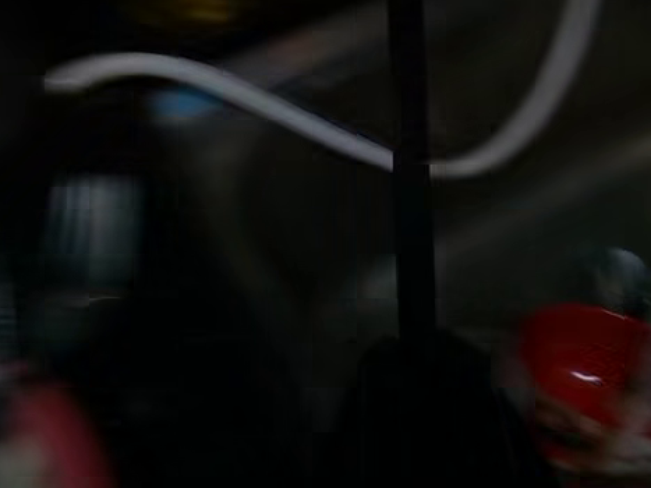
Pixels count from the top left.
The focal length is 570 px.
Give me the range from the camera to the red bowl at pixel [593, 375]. 36.7 cm.
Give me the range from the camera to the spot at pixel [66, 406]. 16.4 cm.
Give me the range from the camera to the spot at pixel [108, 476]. 15.0 cm.
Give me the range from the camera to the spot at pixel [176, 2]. 32.3 cm.
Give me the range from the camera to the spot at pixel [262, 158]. 31.0 cm.
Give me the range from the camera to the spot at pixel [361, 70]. 33.3 cm.
